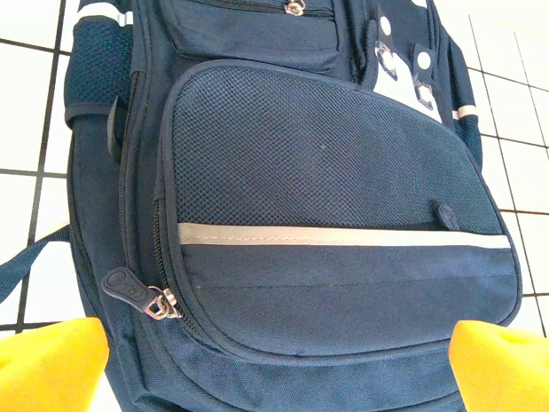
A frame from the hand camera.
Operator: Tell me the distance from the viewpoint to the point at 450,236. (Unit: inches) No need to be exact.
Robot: approximately 9 inches
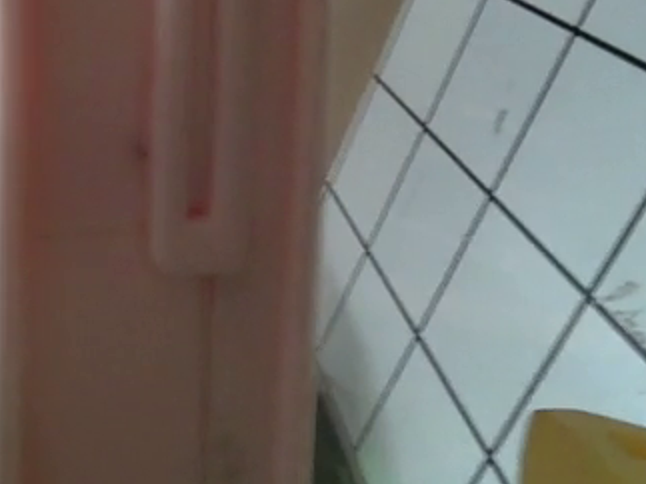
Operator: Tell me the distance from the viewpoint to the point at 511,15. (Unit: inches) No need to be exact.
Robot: approximately 19 inches
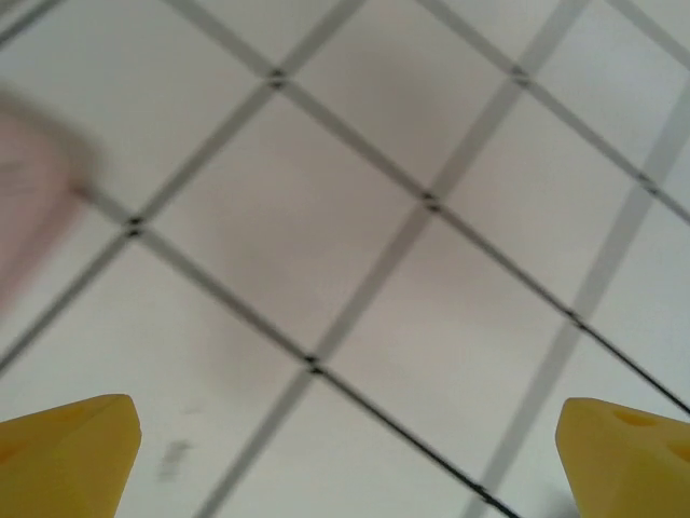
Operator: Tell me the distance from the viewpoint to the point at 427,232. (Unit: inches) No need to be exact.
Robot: approximately 8 inches
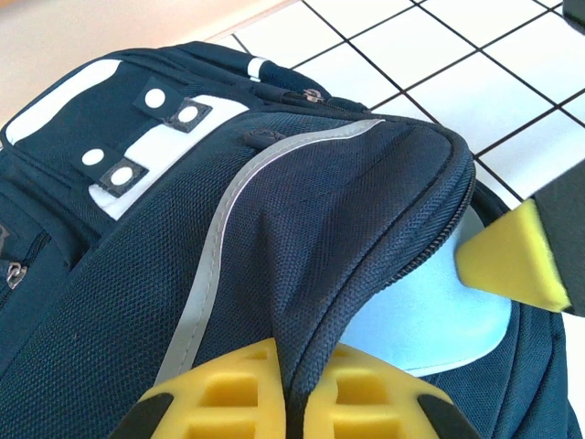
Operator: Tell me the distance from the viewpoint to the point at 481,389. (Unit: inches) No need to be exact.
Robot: approximately 6 inches
